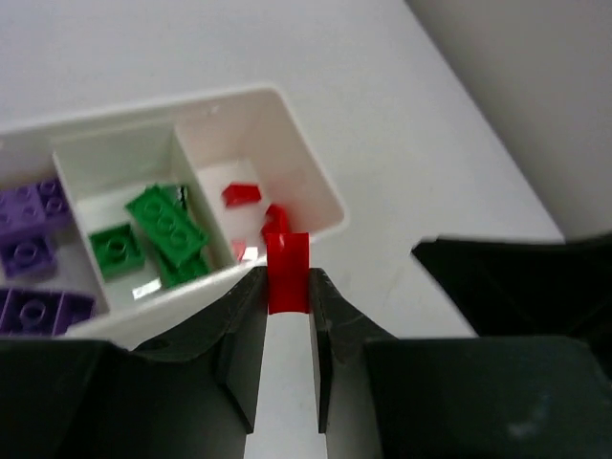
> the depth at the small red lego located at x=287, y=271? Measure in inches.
The small red lego located at x=287, y=271 has a depth from the camera of 5.9 in.
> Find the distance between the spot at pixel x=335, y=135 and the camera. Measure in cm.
From where the picture was taken, the spot at pixel x=335, y=135 is about 44.3 cm away.
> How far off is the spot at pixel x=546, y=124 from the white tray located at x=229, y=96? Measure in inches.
The segment joining the white tray located at x=229, y=96 and the spot at pixel x=546, y=124 has a length of 18.8 in.
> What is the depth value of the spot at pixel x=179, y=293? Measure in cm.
In camera coordinates, the spot at pixel x=179, y=293 has a depth of 22.3 cm.
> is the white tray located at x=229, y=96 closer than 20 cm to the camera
no
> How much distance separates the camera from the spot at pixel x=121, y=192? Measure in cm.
In camera coordinates, the spot at pixel x=121, y=192 has a depth of 32.3 cm.
